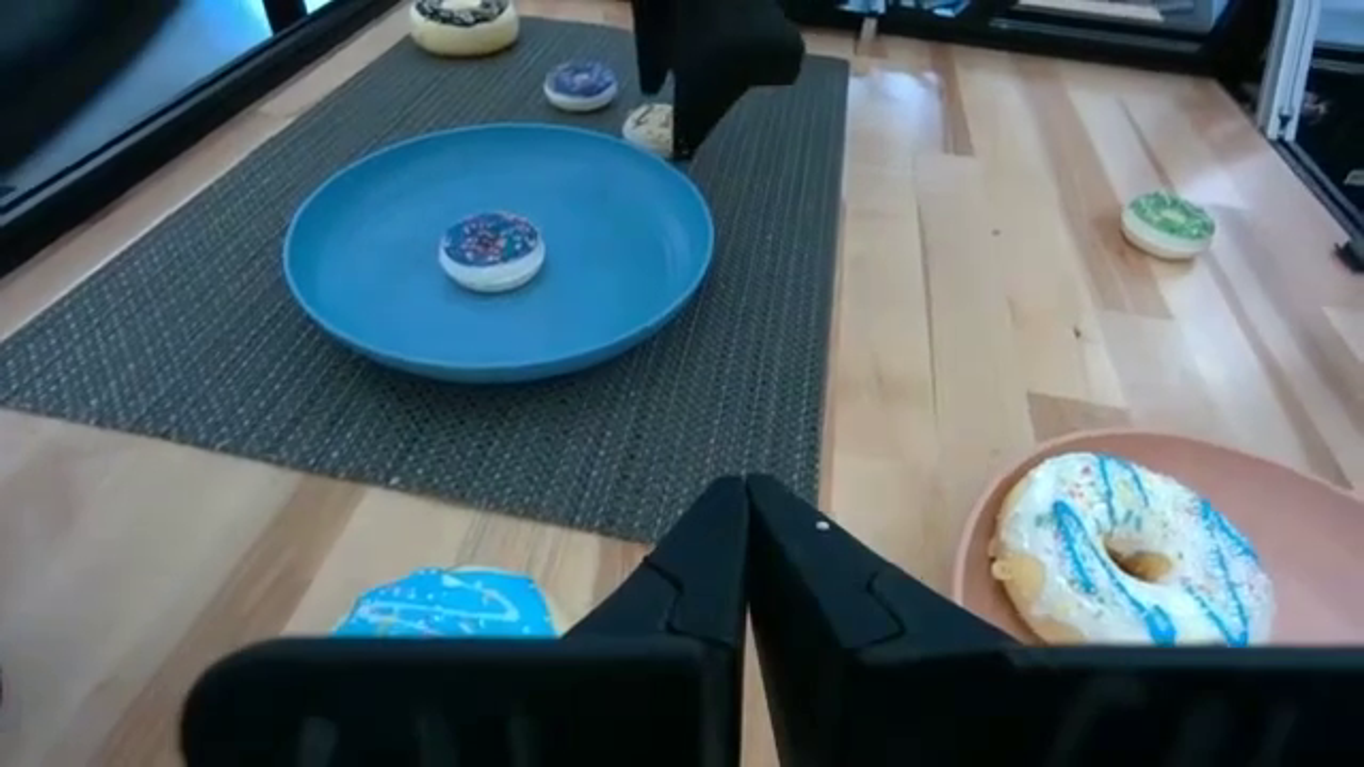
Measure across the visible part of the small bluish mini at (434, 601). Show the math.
True size ≈ 5.7 cm
Edge pixels: (357, 601), (547, 603)
Size in the image = √((547 - 357)² + (603 - 601)²) = 190 px
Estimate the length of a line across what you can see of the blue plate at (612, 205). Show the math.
True size ≈ 20.3 cm
Edge pixels: (284, 253), (710, 253)
Size in the image = 710 - 284 = 426 px
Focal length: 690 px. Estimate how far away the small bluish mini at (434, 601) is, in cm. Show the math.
Distance from the camera = focal length · true size / size in the image = 690 · 5.7 / 190 = 20.7 cm
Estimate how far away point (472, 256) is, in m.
0.342
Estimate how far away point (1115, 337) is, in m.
0.372
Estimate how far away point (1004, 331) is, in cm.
36.9
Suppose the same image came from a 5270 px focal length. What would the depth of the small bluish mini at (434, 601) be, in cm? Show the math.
Distance from the camera = focal length · true size / size in the image = 5270 · 5.7 / 190 = 158.1 cm
